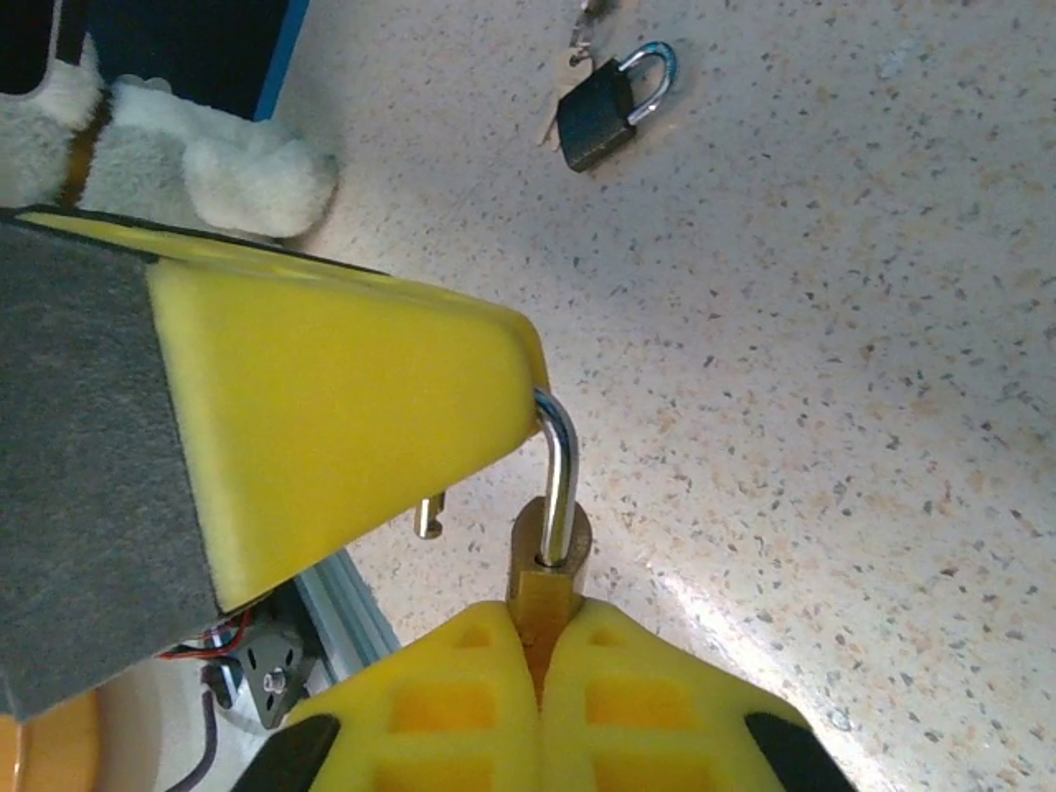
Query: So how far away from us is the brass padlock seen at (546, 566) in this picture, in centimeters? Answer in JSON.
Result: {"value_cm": 8.8}
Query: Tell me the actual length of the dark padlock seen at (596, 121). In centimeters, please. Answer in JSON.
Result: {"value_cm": 5.0}
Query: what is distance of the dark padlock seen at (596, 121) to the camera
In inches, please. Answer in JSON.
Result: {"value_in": 9.2}
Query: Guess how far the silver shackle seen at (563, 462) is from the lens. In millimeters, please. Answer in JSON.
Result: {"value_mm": 85}
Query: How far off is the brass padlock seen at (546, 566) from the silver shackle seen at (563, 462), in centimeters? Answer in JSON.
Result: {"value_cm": 1.5}
